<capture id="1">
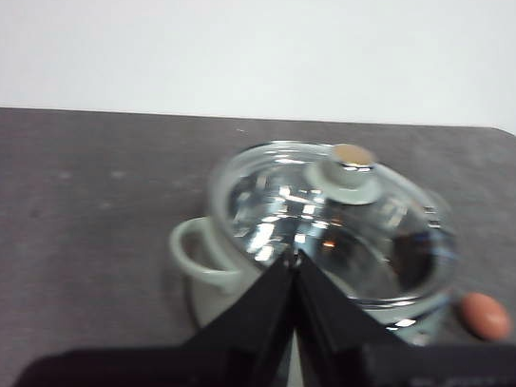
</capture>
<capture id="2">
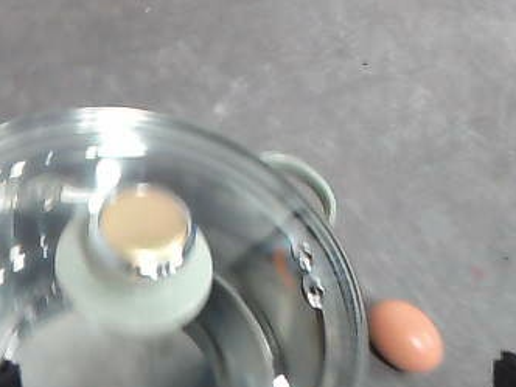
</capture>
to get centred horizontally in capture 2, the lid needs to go right.
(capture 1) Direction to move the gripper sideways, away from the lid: left.
